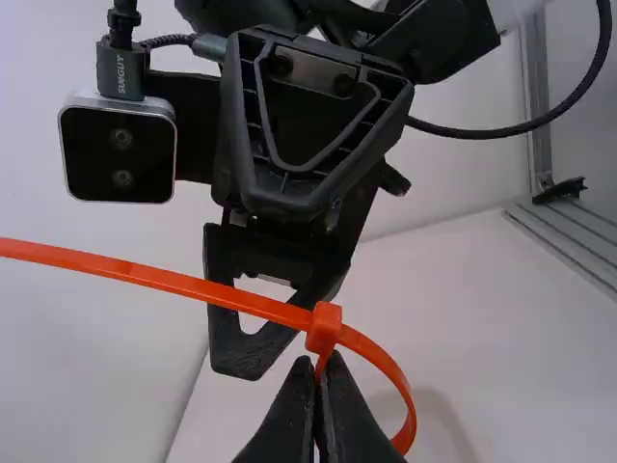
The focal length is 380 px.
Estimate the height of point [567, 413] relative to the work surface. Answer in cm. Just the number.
0
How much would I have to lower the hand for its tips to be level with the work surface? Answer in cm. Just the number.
34
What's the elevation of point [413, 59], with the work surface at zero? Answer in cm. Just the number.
40
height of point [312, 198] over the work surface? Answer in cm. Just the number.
38
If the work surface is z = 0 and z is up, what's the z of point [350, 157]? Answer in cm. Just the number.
38
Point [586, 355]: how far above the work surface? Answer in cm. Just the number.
0
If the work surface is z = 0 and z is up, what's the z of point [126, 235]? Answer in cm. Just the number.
27
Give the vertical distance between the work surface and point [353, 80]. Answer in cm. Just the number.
40
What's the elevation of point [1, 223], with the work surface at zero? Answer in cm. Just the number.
36
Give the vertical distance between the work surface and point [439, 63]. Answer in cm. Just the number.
39
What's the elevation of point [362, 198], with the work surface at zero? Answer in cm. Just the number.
36
